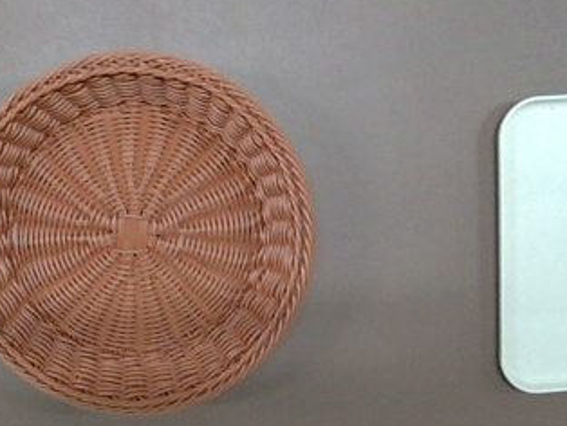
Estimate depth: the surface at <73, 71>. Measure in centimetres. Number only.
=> 53.4
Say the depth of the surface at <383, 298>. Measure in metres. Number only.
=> 0.647
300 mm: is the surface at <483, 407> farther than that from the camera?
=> yes
